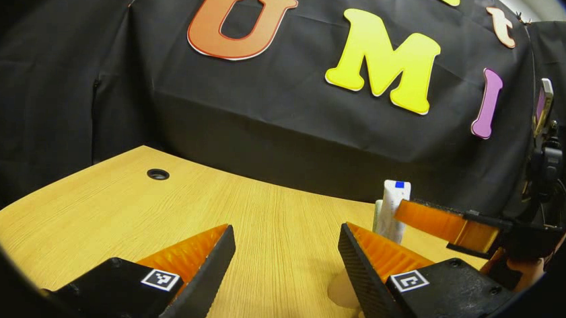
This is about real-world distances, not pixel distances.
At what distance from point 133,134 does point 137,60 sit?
10.42 inches

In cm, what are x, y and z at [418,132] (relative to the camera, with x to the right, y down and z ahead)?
(41.6, -8.4, 55.3)

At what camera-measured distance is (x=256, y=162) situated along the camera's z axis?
592 mm

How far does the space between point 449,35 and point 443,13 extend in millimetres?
118

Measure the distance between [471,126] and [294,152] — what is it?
0.644m

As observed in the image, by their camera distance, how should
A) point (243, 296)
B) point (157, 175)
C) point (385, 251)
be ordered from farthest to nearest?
point (157, 175) > point (243, 296) > point (385, 251)

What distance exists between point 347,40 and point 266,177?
0.506 metres

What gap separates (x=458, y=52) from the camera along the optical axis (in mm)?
456

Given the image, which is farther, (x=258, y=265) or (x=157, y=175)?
(x=157, y=175)

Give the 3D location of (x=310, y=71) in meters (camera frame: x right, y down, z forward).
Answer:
(0.072, -0.264, 0.520)

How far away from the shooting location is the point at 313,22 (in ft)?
1.585

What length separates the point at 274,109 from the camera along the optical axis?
1.758ft

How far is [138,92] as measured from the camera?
507 millimetres

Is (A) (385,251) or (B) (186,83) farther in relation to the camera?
(B) (186,83)

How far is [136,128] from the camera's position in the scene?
553 millimetres

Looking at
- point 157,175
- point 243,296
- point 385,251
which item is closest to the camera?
point 385,251

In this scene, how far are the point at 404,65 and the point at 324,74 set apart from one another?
0.252m

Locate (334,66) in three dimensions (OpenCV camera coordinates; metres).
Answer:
(0.140, -0.282, 0.515)

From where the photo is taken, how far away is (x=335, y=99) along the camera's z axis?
537 millimetres

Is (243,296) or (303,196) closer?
(243,296)

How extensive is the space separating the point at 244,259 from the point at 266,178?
0.337 m

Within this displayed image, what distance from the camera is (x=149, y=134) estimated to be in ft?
1.897

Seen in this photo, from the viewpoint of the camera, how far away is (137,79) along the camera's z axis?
1.606 ft
